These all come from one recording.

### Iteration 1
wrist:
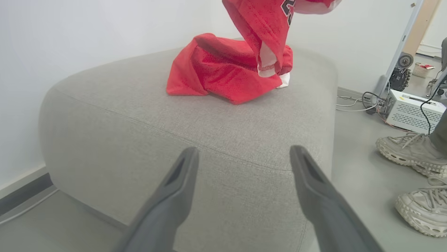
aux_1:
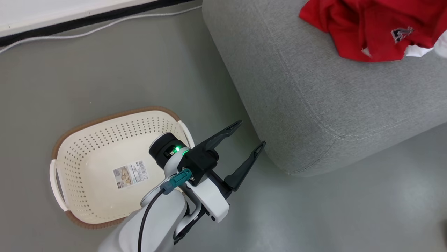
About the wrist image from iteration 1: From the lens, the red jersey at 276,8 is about 250 mm away.

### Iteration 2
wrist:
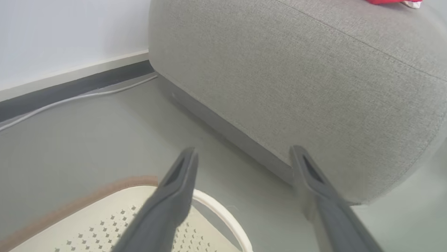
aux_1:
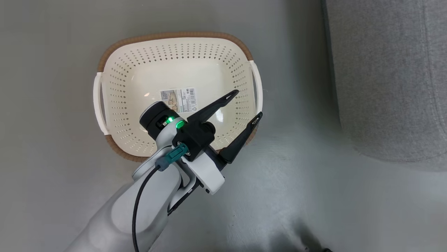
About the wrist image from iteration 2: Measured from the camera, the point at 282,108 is 354 mm away.
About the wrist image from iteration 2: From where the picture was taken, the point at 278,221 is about 441 mm away.
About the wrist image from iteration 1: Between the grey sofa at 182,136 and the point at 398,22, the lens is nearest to the grey sofa at 182,136.
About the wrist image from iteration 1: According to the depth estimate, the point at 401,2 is 1168 mm from the camera.
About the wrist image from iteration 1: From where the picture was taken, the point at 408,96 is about 1227 mm away.
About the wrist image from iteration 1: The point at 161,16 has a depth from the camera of 853 mm.
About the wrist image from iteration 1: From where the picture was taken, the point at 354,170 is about 865 mm away.
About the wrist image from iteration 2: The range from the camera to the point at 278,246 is 402 mm.
